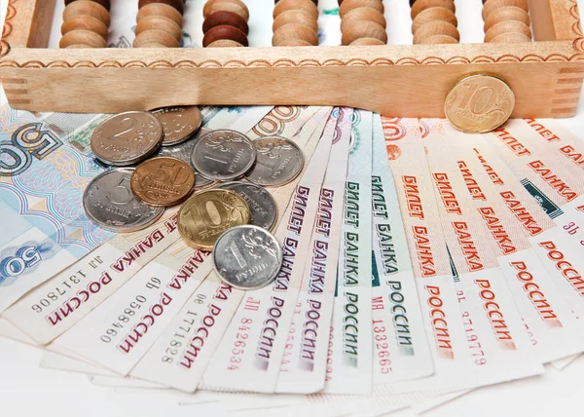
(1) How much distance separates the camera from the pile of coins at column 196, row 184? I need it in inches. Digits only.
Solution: 13
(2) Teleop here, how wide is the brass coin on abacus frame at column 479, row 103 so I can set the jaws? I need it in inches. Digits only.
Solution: 1
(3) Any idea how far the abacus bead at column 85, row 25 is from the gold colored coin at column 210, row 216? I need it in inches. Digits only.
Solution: 3
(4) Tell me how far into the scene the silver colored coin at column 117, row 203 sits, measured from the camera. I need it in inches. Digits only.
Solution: 12
